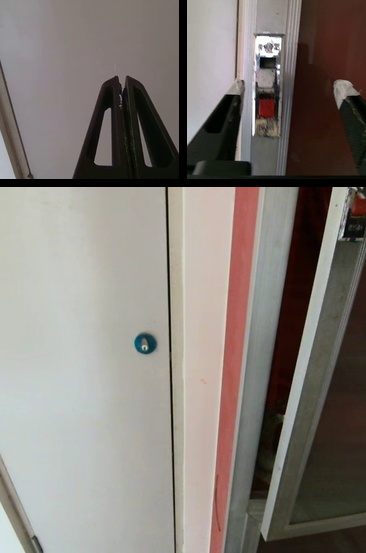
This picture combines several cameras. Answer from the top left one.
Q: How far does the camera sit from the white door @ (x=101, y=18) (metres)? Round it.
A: 0.56 m
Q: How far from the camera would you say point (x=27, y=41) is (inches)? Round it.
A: 23 in
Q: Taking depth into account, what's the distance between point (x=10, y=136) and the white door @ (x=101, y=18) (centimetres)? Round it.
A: 42 cm
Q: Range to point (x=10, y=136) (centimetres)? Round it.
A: 75 cm
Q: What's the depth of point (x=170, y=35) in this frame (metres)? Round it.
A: 0.58 m
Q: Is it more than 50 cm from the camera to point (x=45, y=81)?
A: yes
